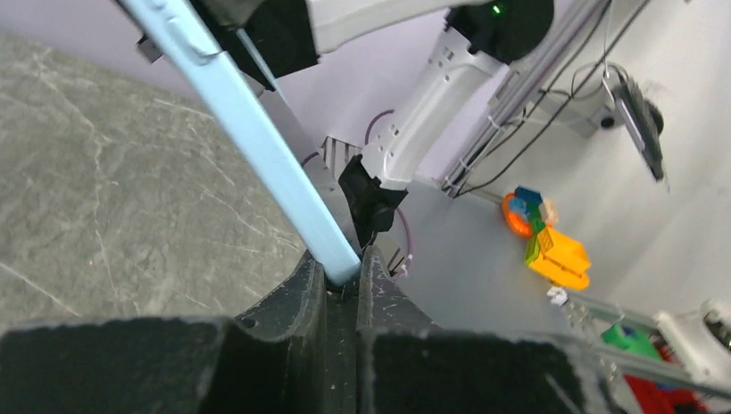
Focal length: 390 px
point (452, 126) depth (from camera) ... 80.8 cm
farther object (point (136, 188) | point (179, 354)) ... Point (136, 188)
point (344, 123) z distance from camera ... 79.6 cm
